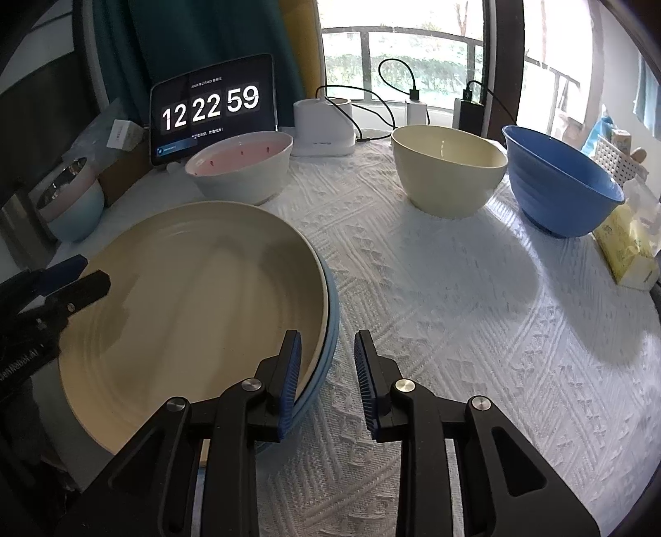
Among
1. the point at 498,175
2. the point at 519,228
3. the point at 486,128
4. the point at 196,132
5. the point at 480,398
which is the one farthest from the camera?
the point at 486,128

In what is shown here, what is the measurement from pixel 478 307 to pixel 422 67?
191.7 cm

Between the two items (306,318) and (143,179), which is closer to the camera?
(306,318)

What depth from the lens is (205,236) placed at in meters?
0.193

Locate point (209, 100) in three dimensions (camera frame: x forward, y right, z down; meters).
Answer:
(0.335, -0.204, -0.294)

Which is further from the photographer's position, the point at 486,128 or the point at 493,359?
the point at 486,128

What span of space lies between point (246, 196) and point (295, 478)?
0.761 feet

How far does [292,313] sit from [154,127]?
45.9 cm

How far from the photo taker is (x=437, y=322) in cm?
15.3

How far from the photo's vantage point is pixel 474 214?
0.745 ft

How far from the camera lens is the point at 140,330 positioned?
0.144 m

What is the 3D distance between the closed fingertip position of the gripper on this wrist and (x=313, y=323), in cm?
1.3

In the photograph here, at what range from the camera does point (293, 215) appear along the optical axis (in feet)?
0.799

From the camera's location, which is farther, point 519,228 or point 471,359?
point 519,228

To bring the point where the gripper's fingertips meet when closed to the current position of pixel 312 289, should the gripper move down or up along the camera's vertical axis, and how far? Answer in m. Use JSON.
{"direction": "up", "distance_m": 0.025}

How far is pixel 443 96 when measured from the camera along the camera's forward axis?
1384 millimetres

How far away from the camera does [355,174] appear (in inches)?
11.55

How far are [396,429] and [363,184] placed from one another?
0.258 meters

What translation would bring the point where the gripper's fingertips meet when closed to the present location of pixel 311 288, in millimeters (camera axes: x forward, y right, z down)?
(21, -10, -25)

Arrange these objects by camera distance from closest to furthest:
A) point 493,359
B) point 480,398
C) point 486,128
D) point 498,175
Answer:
point 480,398 → point 493,359 → point 498,175 → point 486,128

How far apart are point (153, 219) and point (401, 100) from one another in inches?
76.66

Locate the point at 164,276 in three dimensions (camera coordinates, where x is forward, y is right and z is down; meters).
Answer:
(0.174, -0.130, 0.006)

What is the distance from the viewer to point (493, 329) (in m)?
0.142

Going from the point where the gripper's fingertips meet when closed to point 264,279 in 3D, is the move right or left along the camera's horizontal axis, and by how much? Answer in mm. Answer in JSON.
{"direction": "left", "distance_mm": 45}

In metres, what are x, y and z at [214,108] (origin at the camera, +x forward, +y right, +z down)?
(0.341, -0.194, -0.278)

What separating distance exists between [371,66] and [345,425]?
2.007 meters

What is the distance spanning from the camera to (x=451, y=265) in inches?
7.26
